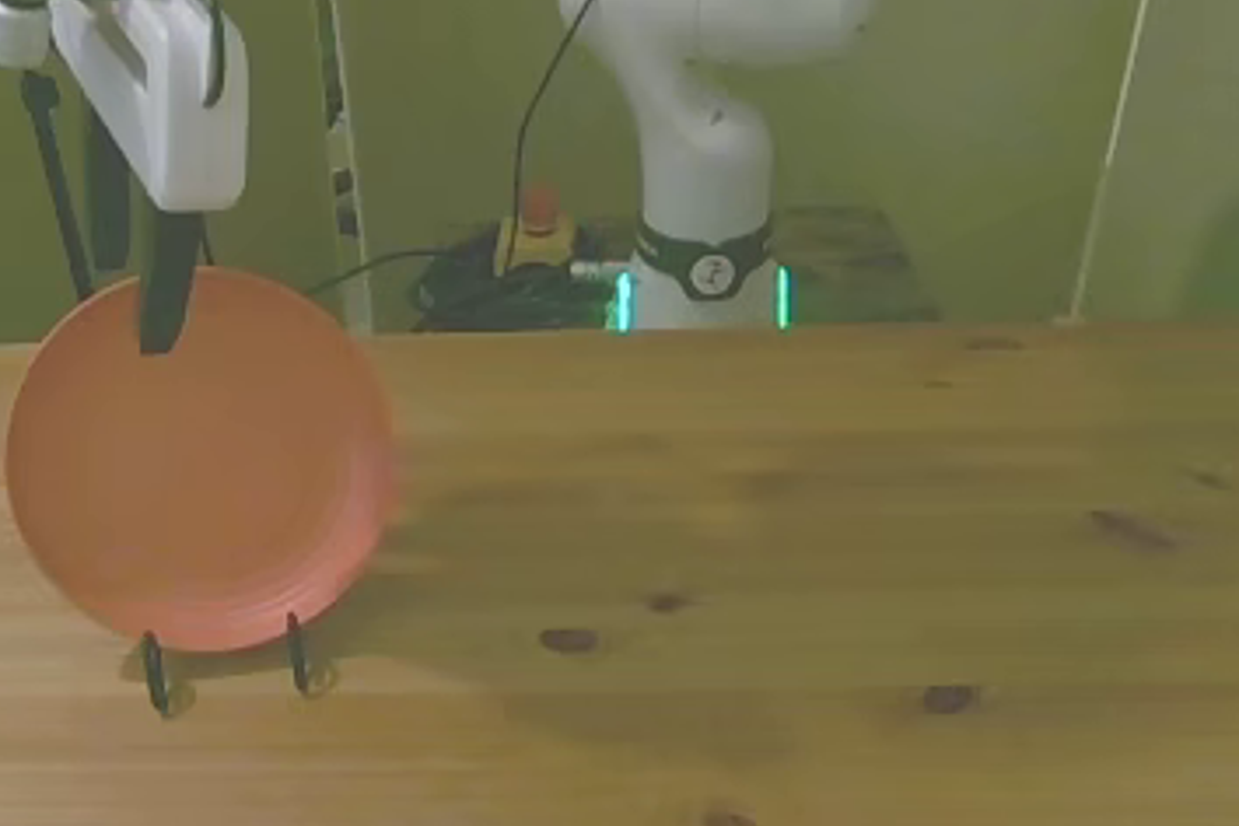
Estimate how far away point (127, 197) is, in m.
0.69
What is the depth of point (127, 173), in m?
0.69
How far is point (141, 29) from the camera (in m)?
0.54
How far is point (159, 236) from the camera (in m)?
0.60
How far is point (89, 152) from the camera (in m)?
0.68
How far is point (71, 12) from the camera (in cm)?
64.4
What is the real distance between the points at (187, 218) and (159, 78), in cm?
8.4
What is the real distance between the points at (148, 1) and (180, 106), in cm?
4.6
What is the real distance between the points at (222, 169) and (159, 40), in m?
0.06
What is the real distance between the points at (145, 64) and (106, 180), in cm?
14.0
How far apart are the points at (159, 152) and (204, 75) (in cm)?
3.8
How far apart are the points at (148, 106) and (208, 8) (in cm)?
5.1
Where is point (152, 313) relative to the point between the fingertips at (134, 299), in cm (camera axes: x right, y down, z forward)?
2.2, 1.1, -5.1
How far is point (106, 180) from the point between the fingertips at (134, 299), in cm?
6.1
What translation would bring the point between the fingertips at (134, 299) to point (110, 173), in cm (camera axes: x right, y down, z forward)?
-1.2, -6.3, -0.1
